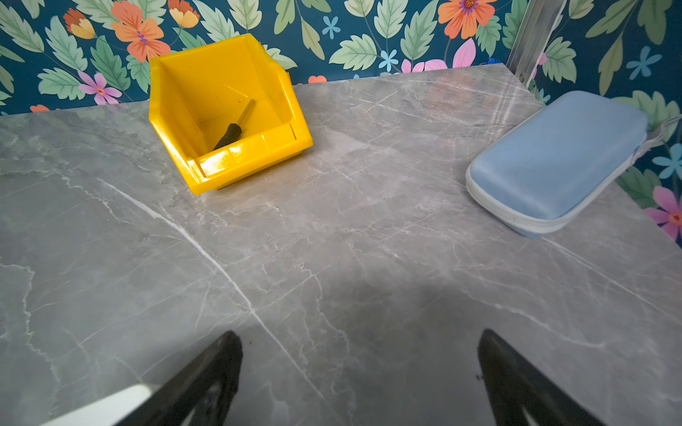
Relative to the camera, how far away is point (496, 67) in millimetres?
359

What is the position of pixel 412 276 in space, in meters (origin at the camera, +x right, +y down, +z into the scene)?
(0.045, 0.050, 0.179)

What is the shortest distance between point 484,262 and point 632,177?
0.704 feet

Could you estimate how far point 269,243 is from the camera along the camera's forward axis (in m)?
0.21

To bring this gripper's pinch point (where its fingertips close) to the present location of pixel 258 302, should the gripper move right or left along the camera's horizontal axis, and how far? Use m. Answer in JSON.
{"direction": "left", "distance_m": 0.068}

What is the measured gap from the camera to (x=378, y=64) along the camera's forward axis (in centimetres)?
39.1

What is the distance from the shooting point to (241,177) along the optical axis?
23.6 centimetres

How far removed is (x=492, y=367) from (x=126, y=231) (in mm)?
302

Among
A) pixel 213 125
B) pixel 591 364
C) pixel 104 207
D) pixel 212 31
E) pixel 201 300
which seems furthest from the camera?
pixel 212 31

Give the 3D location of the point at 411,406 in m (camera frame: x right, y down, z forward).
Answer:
(0.034, 0.106, 0.135)

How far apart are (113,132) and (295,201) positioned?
317 mm

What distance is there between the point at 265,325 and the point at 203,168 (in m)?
0.14

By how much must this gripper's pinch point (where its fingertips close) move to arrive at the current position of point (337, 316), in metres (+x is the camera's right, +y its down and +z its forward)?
(-0.009, 0.022, 0.073)

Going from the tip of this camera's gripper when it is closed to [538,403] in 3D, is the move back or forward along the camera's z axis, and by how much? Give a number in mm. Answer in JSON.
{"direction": "back", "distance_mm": 32}

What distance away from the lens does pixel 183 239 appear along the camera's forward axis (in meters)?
0.22

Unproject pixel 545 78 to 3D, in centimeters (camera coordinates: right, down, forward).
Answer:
(27.9, -17.3, 34.6)

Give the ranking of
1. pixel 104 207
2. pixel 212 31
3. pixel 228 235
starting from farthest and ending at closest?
pixel 212 31
pixel 104 207
pixel 228 235

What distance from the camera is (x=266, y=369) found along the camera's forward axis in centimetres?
15.1

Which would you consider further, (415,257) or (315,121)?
(315,121)

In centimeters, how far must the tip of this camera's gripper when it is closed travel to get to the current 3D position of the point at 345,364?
7.0

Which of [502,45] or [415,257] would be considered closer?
[415,257]

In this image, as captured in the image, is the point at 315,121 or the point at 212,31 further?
the point at 212,31

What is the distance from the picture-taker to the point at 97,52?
368mm

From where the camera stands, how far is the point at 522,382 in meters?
0.07

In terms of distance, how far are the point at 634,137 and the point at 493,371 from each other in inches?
9.12

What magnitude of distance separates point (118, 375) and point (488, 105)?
422 millimetres

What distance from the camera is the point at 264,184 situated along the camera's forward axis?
0.25 meters
